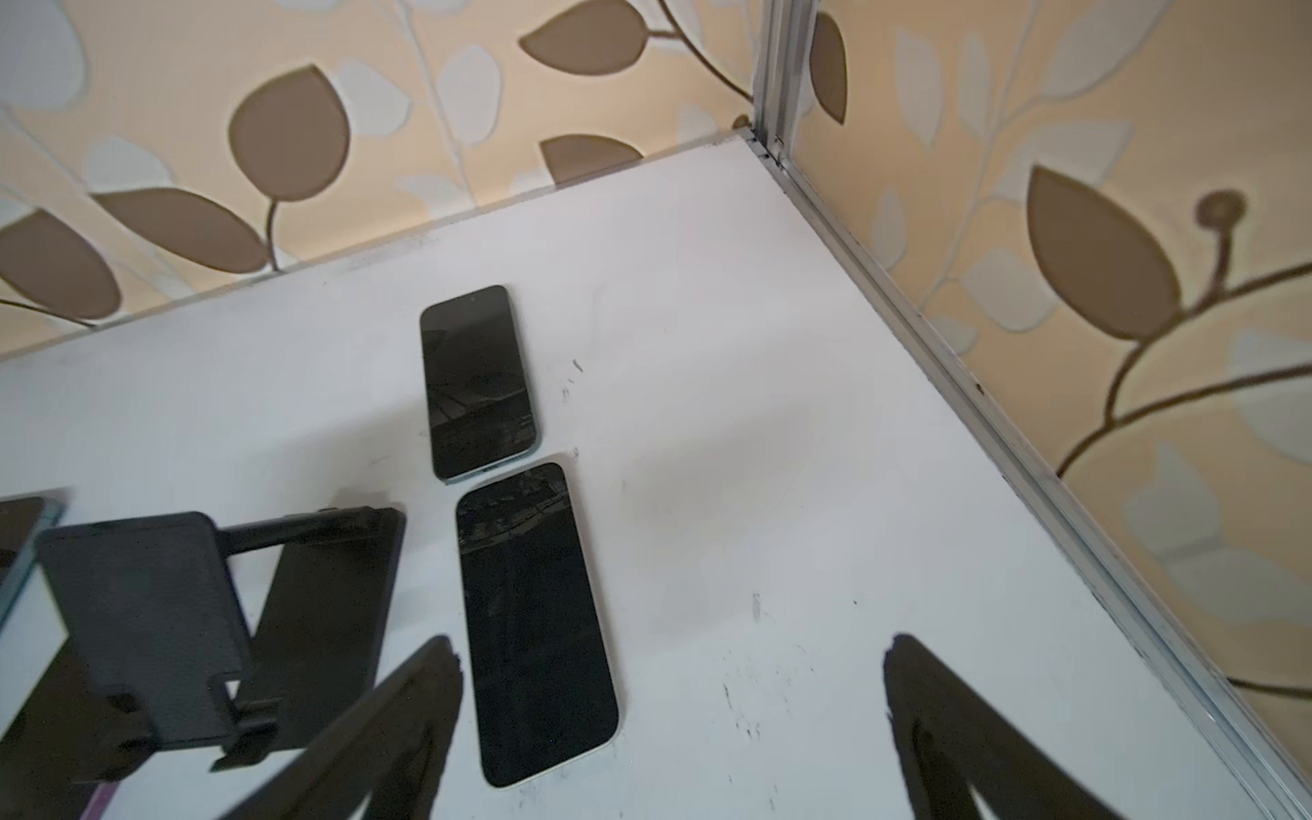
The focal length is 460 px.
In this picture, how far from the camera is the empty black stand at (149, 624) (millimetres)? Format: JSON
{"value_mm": 180}
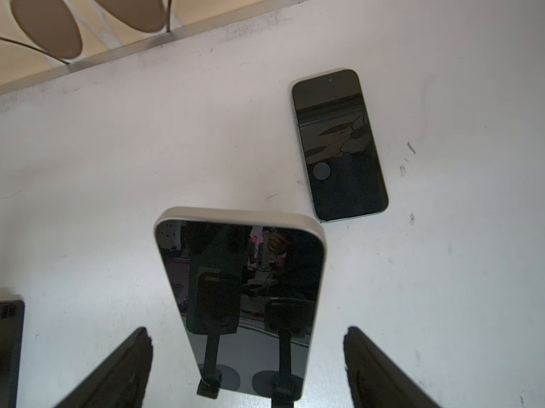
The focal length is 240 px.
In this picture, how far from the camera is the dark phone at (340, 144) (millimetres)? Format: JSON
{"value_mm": 251}
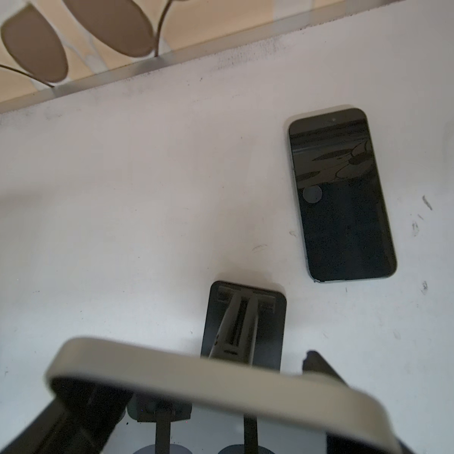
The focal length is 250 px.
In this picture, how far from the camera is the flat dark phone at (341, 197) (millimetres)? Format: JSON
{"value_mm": 233}
